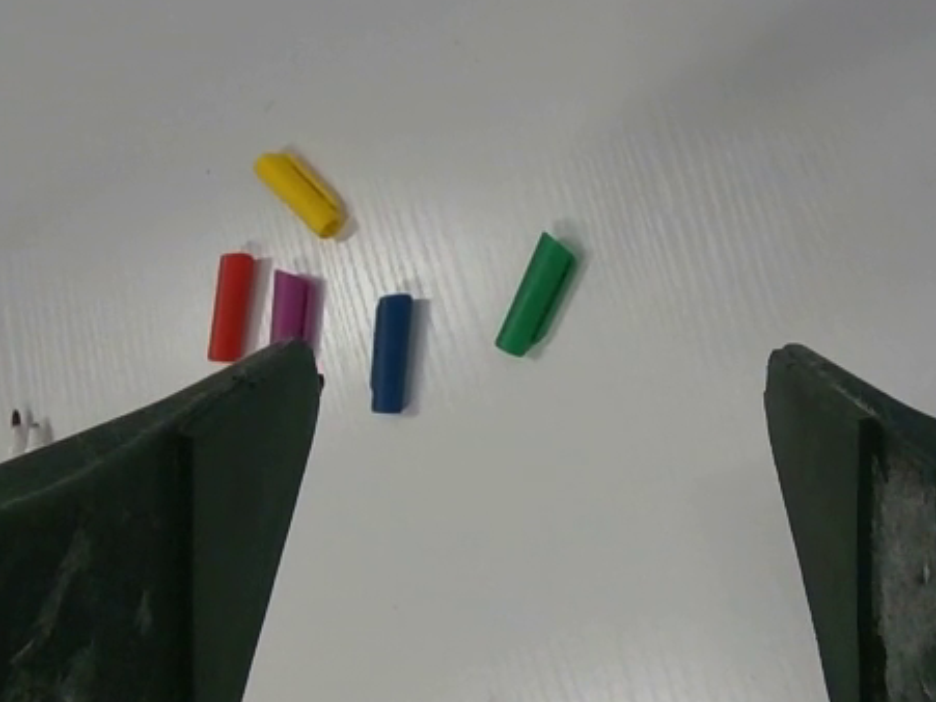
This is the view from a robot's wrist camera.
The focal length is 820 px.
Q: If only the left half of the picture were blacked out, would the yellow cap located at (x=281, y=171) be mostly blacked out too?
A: Yes.
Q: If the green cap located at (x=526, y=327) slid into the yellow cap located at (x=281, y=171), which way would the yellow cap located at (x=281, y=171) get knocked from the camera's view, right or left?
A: Left.
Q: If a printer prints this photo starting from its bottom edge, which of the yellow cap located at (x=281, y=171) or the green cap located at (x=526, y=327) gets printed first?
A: The green cap.
